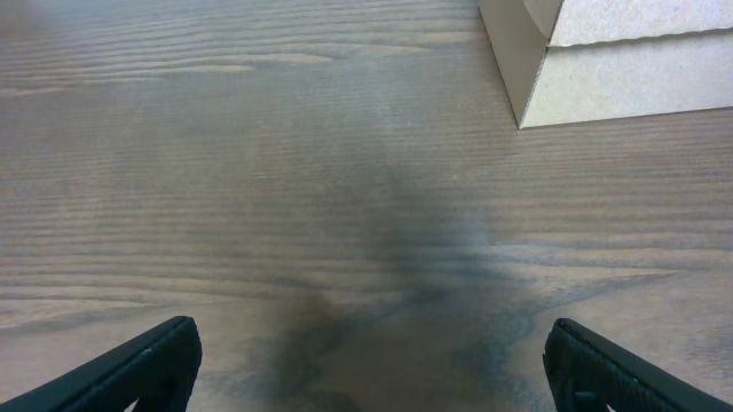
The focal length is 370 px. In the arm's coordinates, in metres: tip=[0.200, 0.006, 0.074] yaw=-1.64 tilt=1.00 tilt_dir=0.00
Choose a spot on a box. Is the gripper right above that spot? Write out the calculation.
Box: pixel (604, 58)
Spot straight below the gripper: (384, 376)
Gap right in the picture ≈ 0.116 m
Gap up in the picture ≈ 0.142 m
Picture right, in the arm's axes = (cos(yaw), sin(yaw)) = (cos(-1.64), sin(-1.64)) = (-0.069, -0.998)
Picture up, in the arm's axes = (-sin(yaw), cos(yaw)) = (0.998, -0.069)
Move = gap right · picture right + gap up · picture up = 0.116 · (-0.069, -0.998) + 0.142 · (0.998, -0.069) = (0.134, -0.126) m
Goal = tip + move = (0.200, 0.006) + (0.134, -0.126) = (0.334, -0.120) m
Distance to move = √(0.134² + (-0.126)²) = 0.184 m
Lined up (within 0.02 m)? 0.184 ≥ 0.02, so no
